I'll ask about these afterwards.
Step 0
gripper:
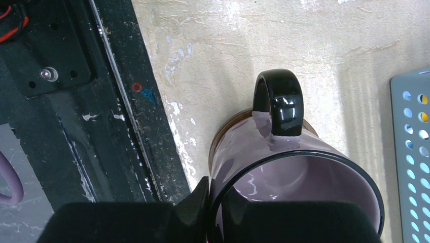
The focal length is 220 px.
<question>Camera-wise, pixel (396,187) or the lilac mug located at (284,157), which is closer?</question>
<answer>The lilac mug located at (284,157)</answer>
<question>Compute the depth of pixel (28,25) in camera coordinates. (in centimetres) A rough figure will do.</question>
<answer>18 cm</answer>
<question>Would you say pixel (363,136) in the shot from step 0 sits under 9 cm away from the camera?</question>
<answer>Nope</answer>
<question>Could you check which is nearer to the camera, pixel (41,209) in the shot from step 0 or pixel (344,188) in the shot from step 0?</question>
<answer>Pixel (344,188) in the shot from step 0</answer>
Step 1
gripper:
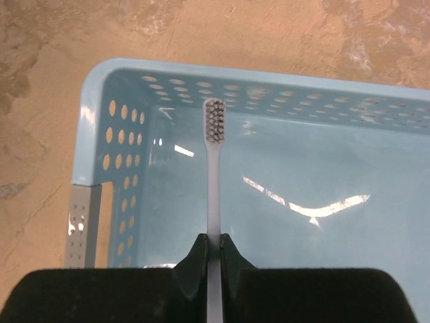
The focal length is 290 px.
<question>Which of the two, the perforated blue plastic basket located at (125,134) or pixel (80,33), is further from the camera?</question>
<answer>Pixel (80,33)</answer>
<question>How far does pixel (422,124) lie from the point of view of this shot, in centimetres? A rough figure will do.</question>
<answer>19 cm</answer>
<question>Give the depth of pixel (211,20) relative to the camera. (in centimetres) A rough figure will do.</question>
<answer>23 cm</answer>
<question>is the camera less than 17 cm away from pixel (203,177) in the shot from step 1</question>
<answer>Nope</answer>
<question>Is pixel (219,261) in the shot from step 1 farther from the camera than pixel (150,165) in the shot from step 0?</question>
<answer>Nope</answer>
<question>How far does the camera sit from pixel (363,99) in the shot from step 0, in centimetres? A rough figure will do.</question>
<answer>21 cm</answer>
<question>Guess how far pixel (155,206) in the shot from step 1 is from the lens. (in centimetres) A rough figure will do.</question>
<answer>23 cm</answer>
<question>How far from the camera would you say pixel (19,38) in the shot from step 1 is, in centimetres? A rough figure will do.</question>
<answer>23 cm</answer>
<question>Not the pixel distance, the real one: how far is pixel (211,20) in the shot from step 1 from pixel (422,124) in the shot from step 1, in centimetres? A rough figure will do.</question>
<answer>17 cm</answer>
